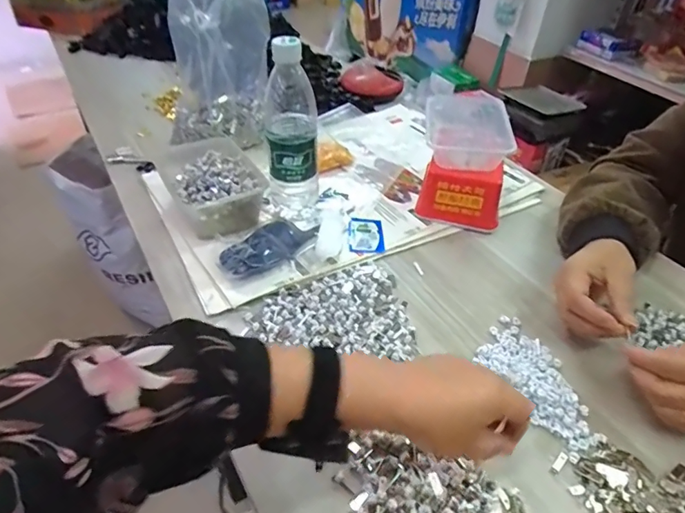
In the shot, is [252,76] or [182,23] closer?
[182,23]

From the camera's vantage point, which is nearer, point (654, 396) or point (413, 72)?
point (654, 396)

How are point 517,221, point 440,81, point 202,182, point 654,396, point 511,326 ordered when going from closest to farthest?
point 654,396 < point 511,326 < point 202,182 < point 517,221 < point 440,81

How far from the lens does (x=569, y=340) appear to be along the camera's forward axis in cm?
51.9

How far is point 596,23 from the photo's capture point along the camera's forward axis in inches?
71.44

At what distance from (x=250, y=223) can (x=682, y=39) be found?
73.83 inches

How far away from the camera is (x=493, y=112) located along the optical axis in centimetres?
63.4

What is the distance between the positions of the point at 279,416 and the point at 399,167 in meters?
0.528

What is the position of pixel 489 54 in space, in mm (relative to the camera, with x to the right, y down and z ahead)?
(616, -847, 1979)

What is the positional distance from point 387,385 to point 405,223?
369 mm

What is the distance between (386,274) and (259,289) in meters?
0.152

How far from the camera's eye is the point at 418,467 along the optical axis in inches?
15.58

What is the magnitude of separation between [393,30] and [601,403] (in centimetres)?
228.6

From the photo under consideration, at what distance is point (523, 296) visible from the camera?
1.856 feet

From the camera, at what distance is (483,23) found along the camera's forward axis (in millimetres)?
1922

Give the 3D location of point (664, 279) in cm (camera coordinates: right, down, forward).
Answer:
(41.1, 3.0, 60.3)

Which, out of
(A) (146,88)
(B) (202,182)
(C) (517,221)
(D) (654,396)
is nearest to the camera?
(D) (654,396)

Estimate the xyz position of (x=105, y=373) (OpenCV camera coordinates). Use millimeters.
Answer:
(-135, 67, 269)

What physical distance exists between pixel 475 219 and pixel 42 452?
534mm

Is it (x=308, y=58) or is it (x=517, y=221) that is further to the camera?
(x=308, y=58)

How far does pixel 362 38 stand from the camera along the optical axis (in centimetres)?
252.2

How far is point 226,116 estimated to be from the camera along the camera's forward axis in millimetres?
727

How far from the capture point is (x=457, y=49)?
210.8cm
